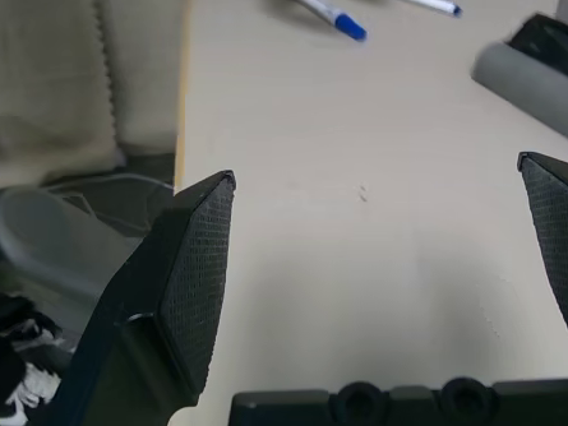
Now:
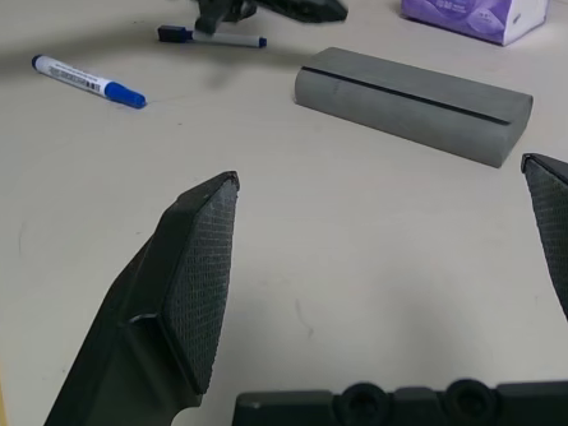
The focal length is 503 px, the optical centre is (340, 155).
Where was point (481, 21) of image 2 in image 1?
out of view
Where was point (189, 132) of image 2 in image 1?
[368, 80]
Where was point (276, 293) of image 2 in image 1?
[405, 245]
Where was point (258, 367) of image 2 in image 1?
[372, 300]
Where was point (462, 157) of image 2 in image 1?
out of view
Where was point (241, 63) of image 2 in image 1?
[432, 27]
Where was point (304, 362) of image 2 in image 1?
[412, 311]
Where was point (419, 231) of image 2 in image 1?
hidden
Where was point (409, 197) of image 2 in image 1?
hidden
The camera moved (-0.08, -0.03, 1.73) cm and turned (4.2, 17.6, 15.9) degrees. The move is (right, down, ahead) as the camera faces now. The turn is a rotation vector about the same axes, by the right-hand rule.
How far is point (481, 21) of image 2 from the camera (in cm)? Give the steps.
Match in image 1: out of view, so can't triangulate
Estimated depth ≈ 46.3 cm
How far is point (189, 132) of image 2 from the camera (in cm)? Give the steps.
Match in image 1: (368, 80)
Lens distortion: small
Without the rotation = (368, 80) rotated by (-4.2, -17.6, -15.9) degrees = (196, 132)
Shift in x = 196 - 189 = 7 px, too small to triangulate
Estimated depth ≈ 33.9 cm
